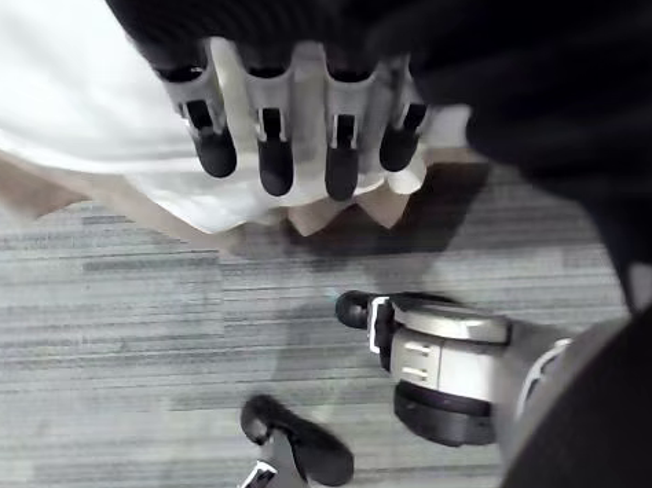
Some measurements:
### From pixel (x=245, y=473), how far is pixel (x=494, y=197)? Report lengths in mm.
536 millimeters

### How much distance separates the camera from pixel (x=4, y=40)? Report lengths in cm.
9.7 centimeters

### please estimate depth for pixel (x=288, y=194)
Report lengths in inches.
6.5 inches

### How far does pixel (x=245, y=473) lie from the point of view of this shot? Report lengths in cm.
60.6 centimeters

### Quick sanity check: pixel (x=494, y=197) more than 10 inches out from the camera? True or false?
true

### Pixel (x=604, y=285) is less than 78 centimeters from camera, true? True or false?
true

